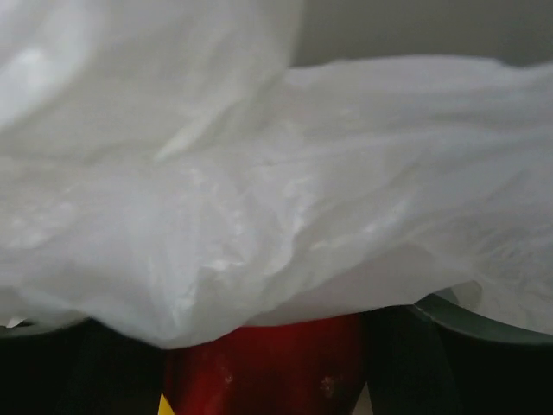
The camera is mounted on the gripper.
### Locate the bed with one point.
No bed visible

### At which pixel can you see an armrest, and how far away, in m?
Not in this picture

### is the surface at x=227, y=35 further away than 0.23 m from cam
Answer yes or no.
No

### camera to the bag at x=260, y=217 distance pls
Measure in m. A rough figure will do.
0.13

